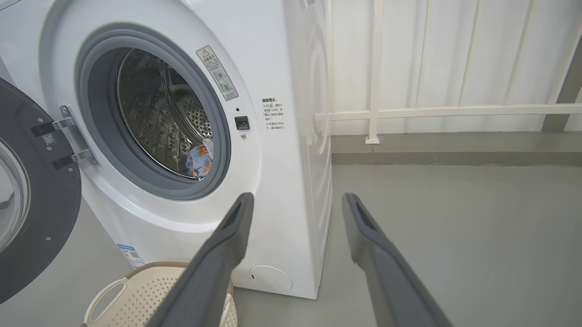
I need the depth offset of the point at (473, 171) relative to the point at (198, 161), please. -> approx. 38.4 centimetres
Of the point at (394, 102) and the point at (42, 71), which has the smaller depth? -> the point at (42, 71)
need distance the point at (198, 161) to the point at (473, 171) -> approx. 106.8 centimetres
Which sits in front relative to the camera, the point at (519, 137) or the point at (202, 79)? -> the point at (202, 79)
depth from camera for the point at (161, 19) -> approx. 30.8 centimetres
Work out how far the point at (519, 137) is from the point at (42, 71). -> approx. 163.5 centimetres
